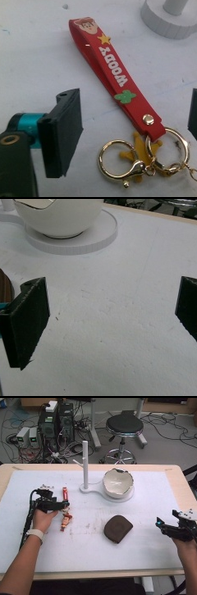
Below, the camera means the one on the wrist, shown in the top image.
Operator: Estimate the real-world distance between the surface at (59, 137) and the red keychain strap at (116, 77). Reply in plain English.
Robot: That's roughly 7.5 cm.
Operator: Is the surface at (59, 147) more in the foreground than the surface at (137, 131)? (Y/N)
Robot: Y.
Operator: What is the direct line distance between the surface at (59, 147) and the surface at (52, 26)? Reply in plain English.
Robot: It comes to 12.6 cm.
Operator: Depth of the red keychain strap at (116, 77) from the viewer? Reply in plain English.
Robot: It's roughly 13.4 cm from the lens.
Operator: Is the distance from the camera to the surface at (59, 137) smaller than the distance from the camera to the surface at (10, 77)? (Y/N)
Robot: Y.
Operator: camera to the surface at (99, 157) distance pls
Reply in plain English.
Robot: I'd say 11.1 cm.
